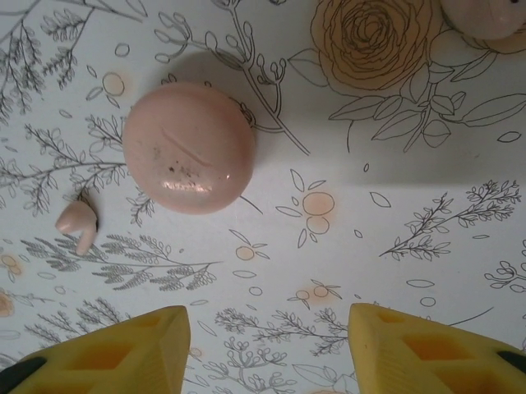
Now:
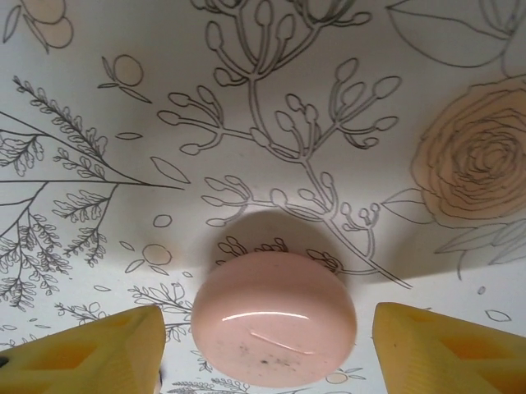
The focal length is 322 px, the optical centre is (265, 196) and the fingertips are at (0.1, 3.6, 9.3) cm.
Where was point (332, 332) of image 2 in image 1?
[226, 148]
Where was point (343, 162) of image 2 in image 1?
[260, 14]
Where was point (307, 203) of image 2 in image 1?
[232, 51]
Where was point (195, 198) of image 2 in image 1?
[149, 31]
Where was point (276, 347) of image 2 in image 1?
[182, 152]
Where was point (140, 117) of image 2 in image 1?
out of view
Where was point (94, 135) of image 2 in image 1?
out of view
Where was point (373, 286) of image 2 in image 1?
[279, 147]
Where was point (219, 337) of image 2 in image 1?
[139, 136]
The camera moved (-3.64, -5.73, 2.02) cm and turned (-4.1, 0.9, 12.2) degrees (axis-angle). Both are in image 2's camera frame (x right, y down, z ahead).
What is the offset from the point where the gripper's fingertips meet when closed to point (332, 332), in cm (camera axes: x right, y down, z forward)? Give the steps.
Match in image 1: (226, 148)
Lens distortion: small
Corrected for the turn = (226, 148) rotated by (4.1, -0.9, -12.2) degrees = (209, 134)
Disparity in y = 134 − 332 = -198 px
Pixels from centre = 134 − 196 = -62 px
Depth = (focal length × move down − pixels from centre × move ahead) ÷ disparity = (322 × (-5.73) − (-62) × 2.02) ÷ (-198) = (-1845.06 − (-125.24)) ÷ (-198) = -1719.82 ÷ (-198) = 8.7 cm
Right of the camera = (x − centre x) × depth ÷ focal length = (332 − 265) × 8.7 ÷ 322 = 1.8 cm
Down from the camera = (y − centre y) × depth ÷ focal length = (332 − 196) × 8.7 ÷ 322 = 3.7 cm
Offset = (right, down, depth) − fingertips = (1.8, 3.7, 8.7) − (0.1, 3.6, 9.3) = (1.7, 0.1, -0.6) cm
Between the fingers? yes
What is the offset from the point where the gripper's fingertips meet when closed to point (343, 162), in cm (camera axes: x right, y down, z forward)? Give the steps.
Match in image 1: (260, 14)
Lens distortion: small
Corrected for the turn = (260, 14) rotated by (4.1, -0.9, -12.2) degrees = (212, -12)
Disparity in y = -12 − 162 = -174 px
Pixels from centre = -12 − 196 = -208 px
Depth = (focal length × move down − pixels from centre × move ahead) ÷ disparity = (322 × (-5.73) − (-208) × 2.02) ÷ (-174) = (-1845.06 − (-420.16)) ÷ (-174) = -1424.9 ÷ (-174) = 8.2 cm
Right of the camera = (x − centre x) × depth ÷ focal length = (343 − 265) × 8.2 ÷ 322 = 2.0 cm
Down from the camera = (y − centre y) × depth ÷ focal length = (162 − 196) × 8.2 ÷ 322 = -0.9 cm
Offset = (right, down, depth) − fingertips = (2.0, -0.9, 8.2) − (0.1, 3.6, 9.3) = (1.9, -4.5, -1.1) cm
Between the fingers? no
